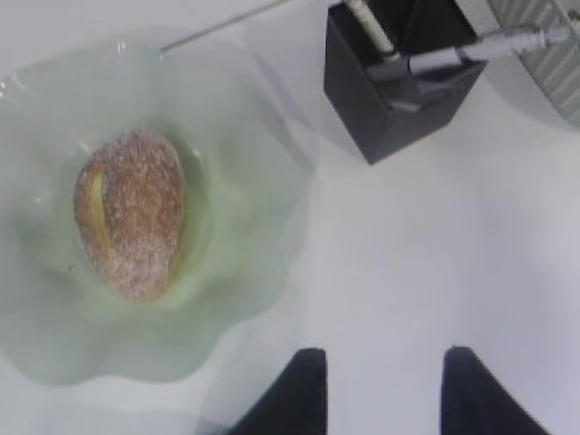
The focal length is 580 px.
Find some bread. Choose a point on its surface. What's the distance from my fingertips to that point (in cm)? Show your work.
Where the fingertips would meet: pixel (386, 389), depth ≈ 12.0 cm
Bread: pixel (130, 187), depth ≈ 35.0 cm
Ahead = object depth - fingertip depth = 35.0 - 12.0 = 23.0 cm
Right of the fingertips ≈ -14.8 cm
Down from the fingertips ≈ -6.1 cm
Total distance = √(ahead² + right² + down²) = √(23.0² + (-14.8)² + (-6.1)²) = 28.0 cm
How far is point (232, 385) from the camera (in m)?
0.398
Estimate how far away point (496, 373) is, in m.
0.417
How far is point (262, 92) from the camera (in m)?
0.440
